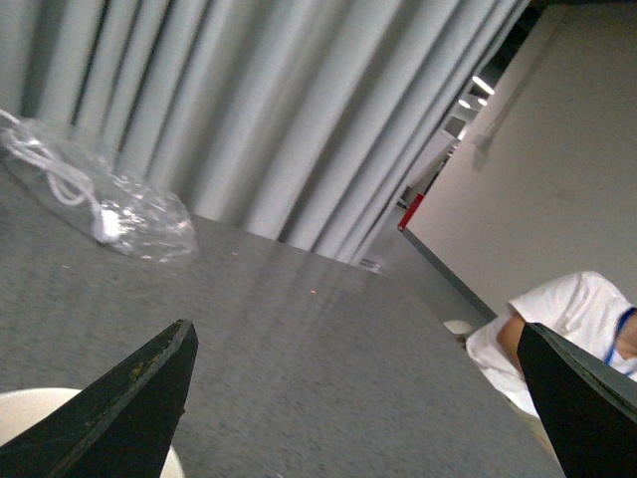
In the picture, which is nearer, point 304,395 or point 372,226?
point 304,395

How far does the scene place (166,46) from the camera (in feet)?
1.535

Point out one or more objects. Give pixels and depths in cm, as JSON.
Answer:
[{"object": "white bowl", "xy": [28, 410], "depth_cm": 19.2}]

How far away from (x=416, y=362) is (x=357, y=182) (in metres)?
0.299

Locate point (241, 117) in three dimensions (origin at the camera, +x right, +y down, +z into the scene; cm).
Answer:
(-10.9, -17.8, 55.3)

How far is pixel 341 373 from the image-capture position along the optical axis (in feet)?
1.423

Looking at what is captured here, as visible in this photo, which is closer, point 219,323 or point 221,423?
point 221,423

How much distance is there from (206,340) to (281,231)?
35.1 cm

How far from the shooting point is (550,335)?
0.091 metres

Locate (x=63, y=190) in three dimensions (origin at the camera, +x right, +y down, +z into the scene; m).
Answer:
(-0.287, -0.060, 0.439)

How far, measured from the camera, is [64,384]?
0.265 m

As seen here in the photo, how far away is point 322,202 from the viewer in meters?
0.661

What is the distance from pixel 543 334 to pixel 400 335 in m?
0.522

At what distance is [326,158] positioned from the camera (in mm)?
649

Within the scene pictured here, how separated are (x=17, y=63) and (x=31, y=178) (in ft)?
0.437

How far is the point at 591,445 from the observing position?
0.077m

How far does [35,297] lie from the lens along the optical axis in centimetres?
31.9

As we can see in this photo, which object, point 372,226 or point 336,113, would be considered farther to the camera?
point 372,226
